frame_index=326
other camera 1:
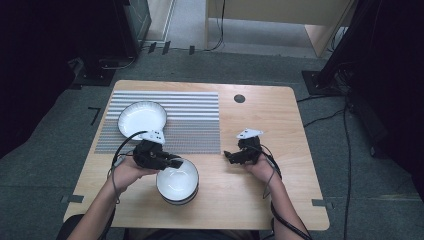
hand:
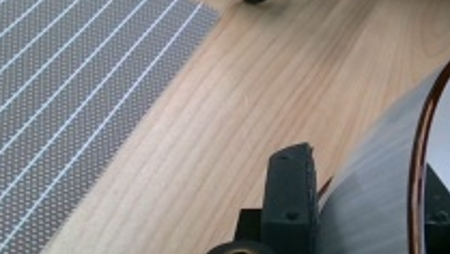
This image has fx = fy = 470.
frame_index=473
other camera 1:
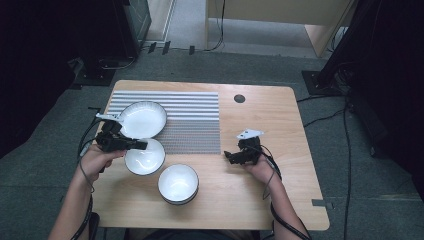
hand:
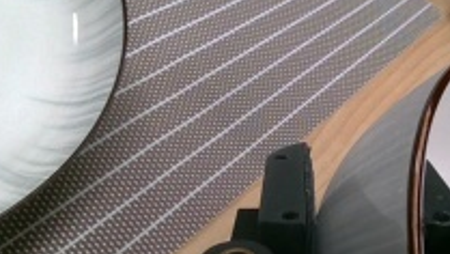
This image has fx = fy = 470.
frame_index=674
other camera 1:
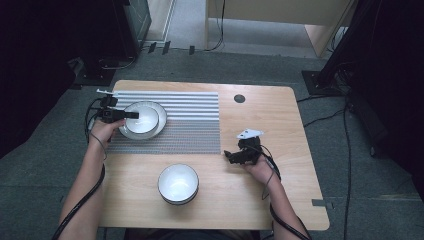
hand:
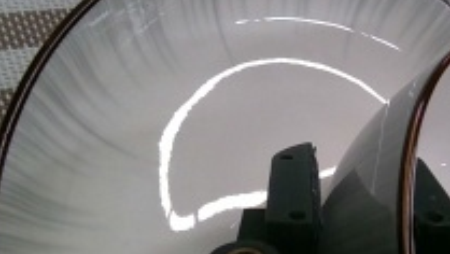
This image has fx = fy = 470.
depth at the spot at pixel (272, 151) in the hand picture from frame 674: 147 millimeters.
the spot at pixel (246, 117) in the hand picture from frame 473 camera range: 220 millimeters.
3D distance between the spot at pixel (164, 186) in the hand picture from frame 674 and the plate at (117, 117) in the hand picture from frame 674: 22 millimeters.
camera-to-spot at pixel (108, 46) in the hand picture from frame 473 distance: 179 millimeters.
